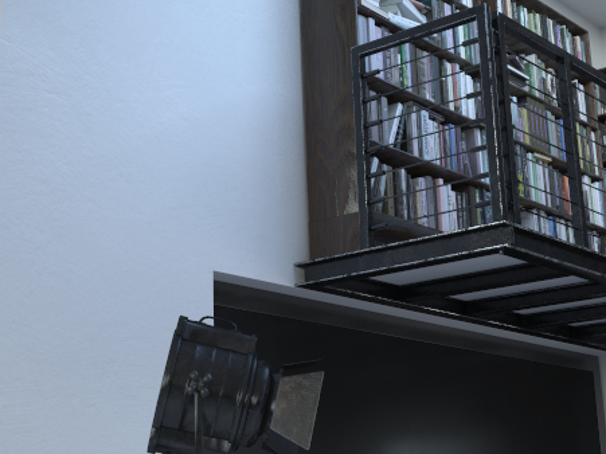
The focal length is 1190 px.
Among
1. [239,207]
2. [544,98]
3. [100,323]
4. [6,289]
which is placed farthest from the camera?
[544,98]

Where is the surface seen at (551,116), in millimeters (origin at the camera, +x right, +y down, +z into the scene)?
(1278, -571, 6131)

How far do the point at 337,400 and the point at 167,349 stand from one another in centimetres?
111

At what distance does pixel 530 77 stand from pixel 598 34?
1.73 m

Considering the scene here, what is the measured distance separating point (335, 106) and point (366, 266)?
0.72m

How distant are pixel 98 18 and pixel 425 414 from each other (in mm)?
2423

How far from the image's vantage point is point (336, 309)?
506 centimetres

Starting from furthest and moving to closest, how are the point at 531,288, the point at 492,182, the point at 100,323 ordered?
the point at 531,288, the point at 492,182, the point at 100,323

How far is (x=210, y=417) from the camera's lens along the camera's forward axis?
3162 millimetres

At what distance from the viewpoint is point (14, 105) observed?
374 cm

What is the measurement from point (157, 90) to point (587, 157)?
2.96 meters

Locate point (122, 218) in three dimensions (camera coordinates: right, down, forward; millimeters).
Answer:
(-610, -30, 4020)

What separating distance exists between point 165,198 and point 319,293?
35.7 inches

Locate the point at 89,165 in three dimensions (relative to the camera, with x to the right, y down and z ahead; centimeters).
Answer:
(-71, -20, 394)

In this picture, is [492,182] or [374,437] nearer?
[492,182]

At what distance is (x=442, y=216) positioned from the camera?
5129 mm

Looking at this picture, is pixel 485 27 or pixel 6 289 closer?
pixel 6 289

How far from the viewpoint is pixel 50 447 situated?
3.62 meters

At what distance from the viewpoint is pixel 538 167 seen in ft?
19.4

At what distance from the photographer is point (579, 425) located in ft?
21.7

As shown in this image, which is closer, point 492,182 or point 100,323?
point 100,323

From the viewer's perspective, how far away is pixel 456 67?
5.44m

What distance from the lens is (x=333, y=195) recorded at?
4.74 m
